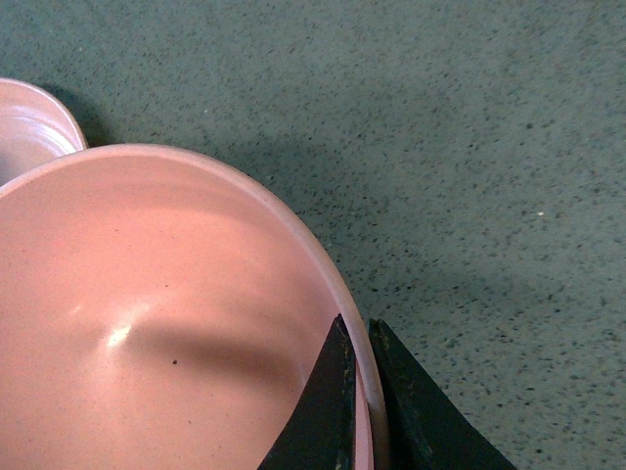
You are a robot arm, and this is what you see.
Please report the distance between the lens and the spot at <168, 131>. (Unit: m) Its depth is about 0.246 metres.
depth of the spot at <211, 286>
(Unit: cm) That's 13.8 centimetres.
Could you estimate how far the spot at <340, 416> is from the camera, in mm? The camera is 66 millimetres from the spot at <340, 416>.
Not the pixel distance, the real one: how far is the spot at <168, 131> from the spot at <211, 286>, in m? It comes to 0.148 metres.
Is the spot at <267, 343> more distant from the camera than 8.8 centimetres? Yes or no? Yes.
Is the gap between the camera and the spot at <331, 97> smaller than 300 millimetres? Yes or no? Yes.
